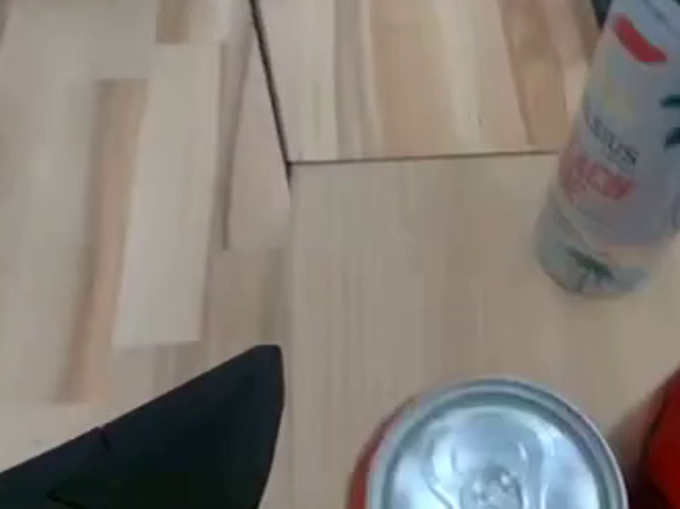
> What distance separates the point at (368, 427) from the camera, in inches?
10.6 in
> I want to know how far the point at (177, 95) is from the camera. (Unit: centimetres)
42.4 cm
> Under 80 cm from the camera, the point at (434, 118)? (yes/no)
yes
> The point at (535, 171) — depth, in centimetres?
32.5 cm
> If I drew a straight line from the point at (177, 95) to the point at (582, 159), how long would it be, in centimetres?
27.5 cm
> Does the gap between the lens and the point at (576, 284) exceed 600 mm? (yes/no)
no
